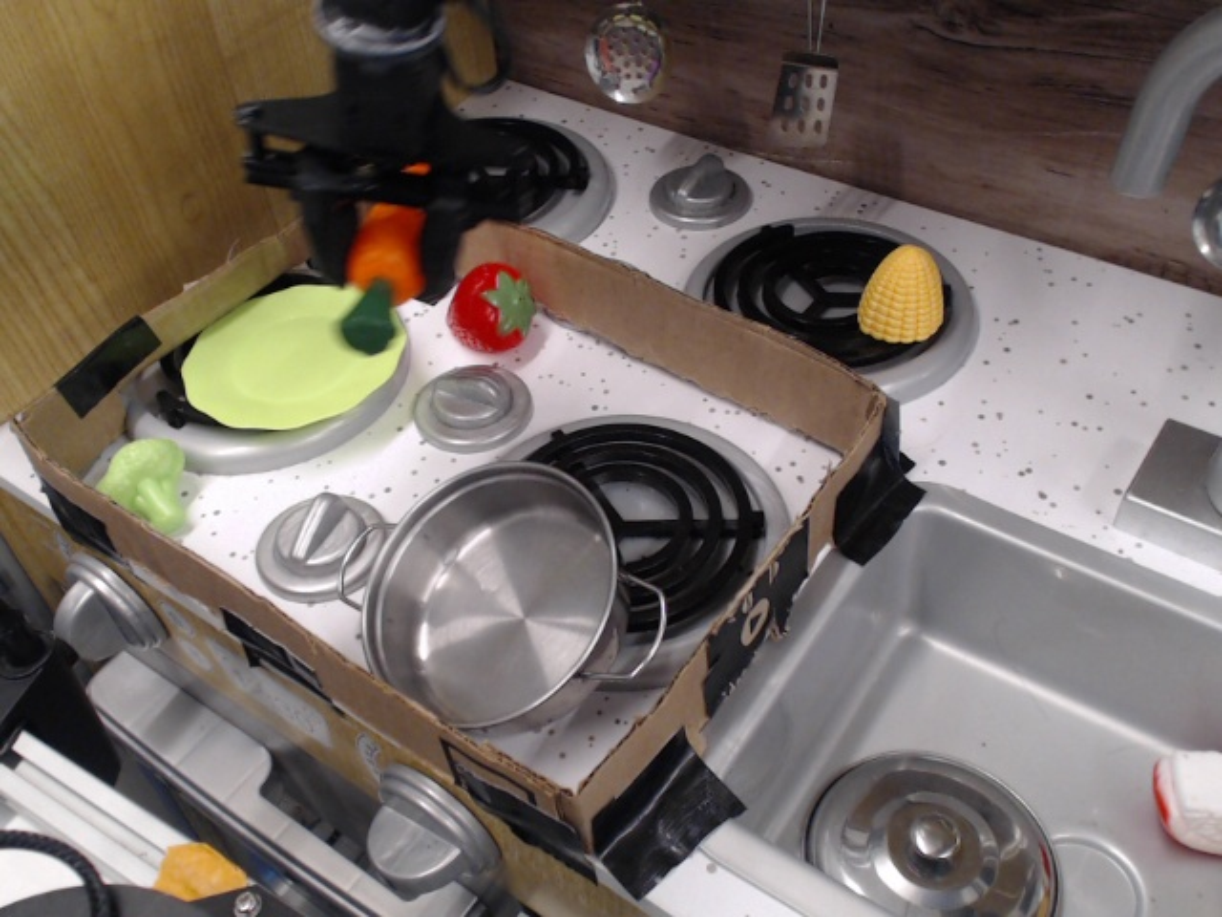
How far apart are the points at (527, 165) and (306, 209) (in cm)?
8.2
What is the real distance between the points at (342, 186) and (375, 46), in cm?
7.0
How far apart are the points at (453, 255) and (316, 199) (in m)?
0.052
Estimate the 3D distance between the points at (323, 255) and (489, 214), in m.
0.066
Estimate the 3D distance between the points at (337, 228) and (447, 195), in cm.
4.8
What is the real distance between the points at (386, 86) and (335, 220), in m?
0.066
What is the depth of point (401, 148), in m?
0.391
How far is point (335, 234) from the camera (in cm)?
42.5
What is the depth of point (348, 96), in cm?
37.7
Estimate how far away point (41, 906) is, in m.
0.267
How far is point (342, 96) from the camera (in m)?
0.377
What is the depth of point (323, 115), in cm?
40.3
